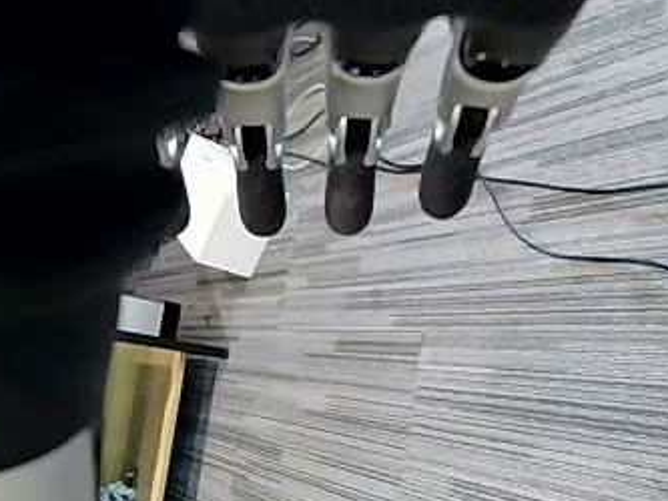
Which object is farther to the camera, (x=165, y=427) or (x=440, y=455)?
(x=165, y=427)

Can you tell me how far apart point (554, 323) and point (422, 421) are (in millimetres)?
228

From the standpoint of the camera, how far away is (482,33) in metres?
0.10

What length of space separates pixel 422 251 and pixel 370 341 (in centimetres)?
16.3

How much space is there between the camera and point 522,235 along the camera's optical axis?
0.89m

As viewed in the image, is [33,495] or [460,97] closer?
[33,495]

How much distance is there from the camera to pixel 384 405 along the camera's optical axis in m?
0.97

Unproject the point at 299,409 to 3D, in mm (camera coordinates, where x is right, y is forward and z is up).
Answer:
(-59, 1121, -287)

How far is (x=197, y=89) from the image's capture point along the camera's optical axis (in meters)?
0.06

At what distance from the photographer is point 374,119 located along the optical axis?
0.15 m

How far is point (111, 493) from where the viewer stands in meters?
1.29

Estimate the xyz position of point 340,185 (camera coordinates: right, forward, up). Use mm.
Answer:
(1, 168, 16)

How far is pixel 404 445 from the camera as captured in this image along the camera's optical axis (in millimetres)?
923

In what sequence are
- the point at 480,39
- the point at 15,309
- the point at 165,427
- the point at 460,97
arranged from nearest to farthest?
the point at 15,309, the point at 480,39, the point at 460,97, the point at 165,427

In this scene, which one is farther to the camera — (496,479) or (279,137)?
(496,479)

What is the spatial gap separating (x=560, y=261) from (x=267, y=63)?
0.77 m

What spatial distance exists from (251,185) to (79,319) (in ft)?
0.37

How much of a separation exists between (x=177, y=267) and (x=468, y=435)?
103.4 cm

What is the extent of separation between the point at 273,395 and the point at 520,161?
0.59 metres

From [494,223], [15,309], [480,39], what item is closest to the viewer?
[15,309]

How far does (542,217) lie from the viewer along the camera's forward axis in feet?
2.86

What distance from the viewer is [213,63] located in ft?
0.22

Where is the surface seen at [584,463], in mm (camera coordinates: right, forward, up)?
(277, 731, -240)
